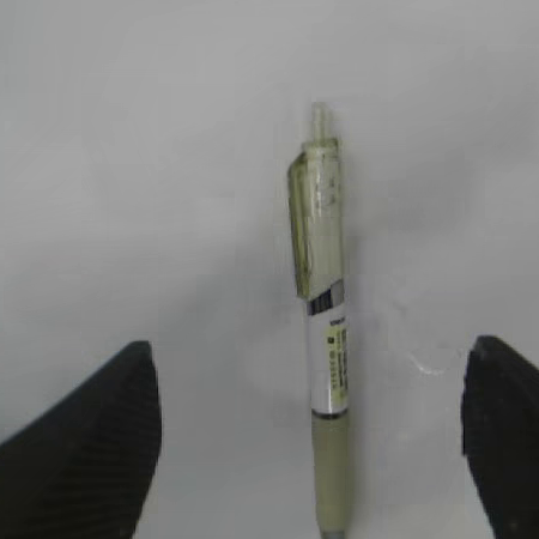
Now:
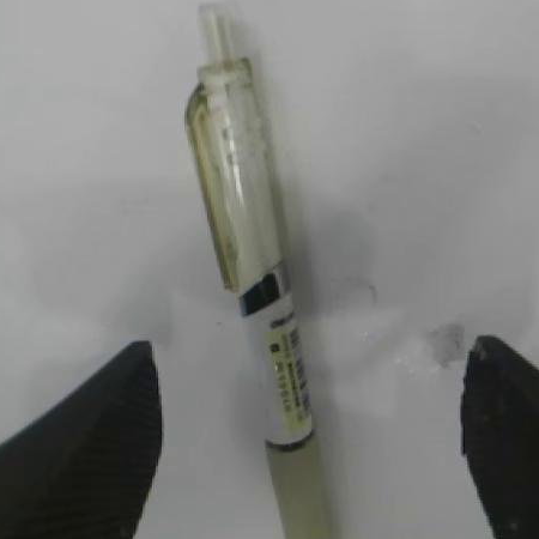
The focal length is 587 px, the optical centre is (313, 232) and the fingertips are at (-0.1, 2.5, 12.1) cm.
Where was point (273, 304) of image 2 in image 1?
[331, 309]
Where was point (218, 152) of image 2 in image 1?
[309, 198]
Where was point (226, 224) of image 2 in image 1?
[306, 249]
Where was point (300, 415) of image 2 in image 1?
[341, 392]
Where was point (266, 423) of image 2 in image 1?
[315, 396]
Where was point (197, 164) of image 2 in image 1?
[290, 205]
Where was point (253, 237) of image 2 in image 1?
[325, 259]
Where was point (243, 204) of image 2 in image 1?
[321, 235]
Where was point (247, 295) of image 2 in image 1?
[313, 301]
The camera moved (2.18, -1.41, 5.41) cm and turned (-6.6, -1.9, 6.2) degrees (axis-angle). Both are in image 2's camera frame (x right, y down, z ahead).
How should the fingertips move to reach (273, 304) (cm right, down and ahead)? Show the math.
In image 1: (331, 309)
Lens distortion: small
Without the rotation = (331, 309) rotated by (6.6, 1.9, -6.2) degrees = (355, 238)
Parallax in x = 355 - 273 = 82 px
Pixels from centre = 355 - 313 = 42 px
Depth = (focal length * move right - pixels from centre * move ahead) / parallax = (587 * 2.18 - 42 * 5.41) / 82 = (1279.66 - 227.22) / 82 = 1052.44 / 82 = 12.8 cm
Right of the camera = (x - centre x) * depth / focal length = (273 - 313) * 12.8 / 587 = -0.9 cm
Down from the camera = (y - centre y) * depth / focal length = (304 - 232) * 12.8 / 587 = 1.6 cm
Offset = (right, down, depth) - fingertips = (-0.9, 1.6, 12.8) - (-0.1, 2.5, 12.1) = (-0.8, -0.9, 0.7) cm
Would closing now pinch that exact spot? maybe
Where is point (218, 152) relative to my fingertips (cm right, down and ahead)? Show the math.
In image 1: (309, 198)
Lens distortion: small
Without the rotation = (309, 198) rotated by (6.6, 1.9, -6.2) degrees = (321, 129)
Parallax in x = 321 - 218 = 103 px
Pixels from centre = 321 - 313 = 8 px
Depth = (focal length * move right - pixels from centre * move ahead) / parallax = (587 * 2.18 - 8 * 5.41) / 103 = (1279.66 - 43.28) / 103 = 1236.38 / 103 = 12.0 cm
Right of the camera = (x - centre x) * depth / focal length = (218 - 313) * 12.0 / 587 = -1.9 cm
Down from the camera = (y - centre y) * depth / focal length = (152 - 232) * 12.0 / 587 = -1.6 cm
Offset = (right, down, depth) - fingertips = (-1.9, -1.6, 12.0) - (-0.1, 2.5, 12.1) = (-1.8, -4.1, -0.1) cm
Would closing now pinch that exact spot? no
